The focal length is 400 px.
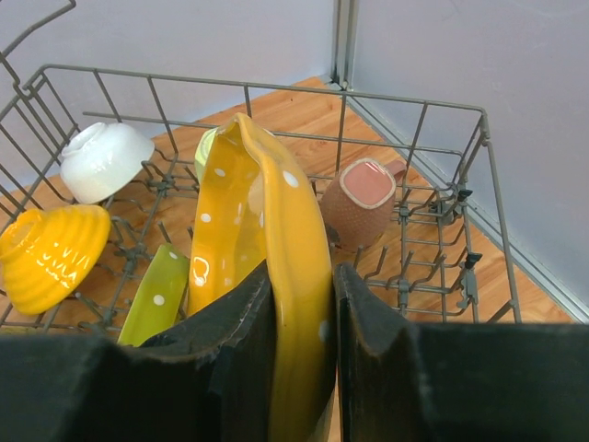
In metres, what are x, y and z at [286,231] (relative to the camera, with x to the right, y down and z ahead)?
(-0.002, 0.003, 0.125)

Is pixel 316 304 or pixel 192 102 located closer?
pixel 316 304

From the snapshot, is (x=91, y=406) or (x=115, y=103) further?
(x=115, y=103)

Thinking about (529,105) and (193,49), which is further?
(193,49)

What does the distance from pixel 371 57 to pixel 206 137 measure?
0.39m

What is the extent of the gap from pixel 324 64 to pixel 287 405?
700 millimetres

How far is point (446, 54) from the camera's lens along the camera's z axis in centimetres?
51.4

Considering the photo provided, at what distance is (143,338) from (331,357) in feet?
0.52

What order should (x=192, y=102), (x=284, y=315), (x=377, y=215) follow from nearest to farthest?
1. (x=284, y=315)
2. (x=377, y=215)
3. (x=192, y=102)

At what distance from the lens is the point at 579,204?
0.44m

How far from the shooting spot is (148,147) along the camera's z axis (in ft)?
1.57

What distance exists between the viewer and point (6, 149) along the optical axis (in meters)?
0.54

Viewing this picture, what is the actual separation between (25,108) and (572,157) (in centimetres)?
65.8

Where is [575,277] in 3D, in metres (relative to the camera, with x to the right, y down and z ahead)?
(0.365, 0.074, 0.483)

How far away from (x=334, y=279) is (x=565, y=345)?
9.6 centimetres

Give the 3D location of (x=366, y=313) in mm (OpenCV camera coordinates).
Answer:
(17, 21, 90)

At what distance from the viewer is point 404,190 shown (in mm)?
508

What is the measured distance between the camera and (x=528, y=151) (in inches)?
18.40

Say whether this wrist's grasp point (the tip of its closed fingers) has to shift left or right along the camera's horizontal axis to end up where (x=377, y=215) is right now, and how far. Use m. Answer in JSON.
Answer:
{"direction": "right", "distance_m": 0.074}

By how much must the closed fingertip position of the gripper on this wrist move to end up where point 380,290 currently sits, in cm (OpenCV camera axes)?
(9.4, 6.2, 29.6)

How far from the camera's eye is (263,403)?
0.10 meters

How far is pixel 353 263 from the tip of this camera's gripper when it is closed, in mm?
315

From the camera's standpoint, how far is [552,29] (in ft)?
1.25

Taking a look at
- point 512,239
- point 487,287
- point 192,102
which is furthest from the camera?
point 192,102

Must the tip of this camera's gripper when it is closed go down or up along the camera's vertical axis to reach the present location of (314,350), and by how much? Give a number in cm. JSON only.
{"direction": "down", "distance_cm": 2.1}

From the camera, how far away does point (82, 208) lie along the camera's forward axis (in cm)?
42.7

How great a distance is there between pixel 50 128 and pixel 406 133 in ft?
1.71
